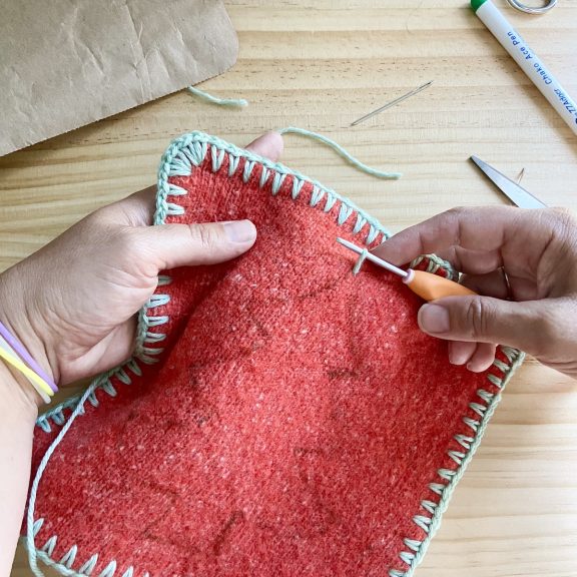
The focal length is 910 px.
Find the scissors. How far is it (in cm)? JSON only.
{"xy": [509, 186], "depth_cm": 50.1}
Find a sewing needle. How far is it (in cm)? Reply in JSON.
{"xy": [392, 103], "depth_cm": 51.1}
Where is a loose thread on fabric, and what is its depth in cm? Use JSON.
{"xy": [341, 152], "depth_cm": 50.3}
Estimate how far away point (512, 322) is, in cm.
41.3
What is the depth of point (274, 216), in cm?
44.8
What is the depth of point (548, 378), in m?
0.478
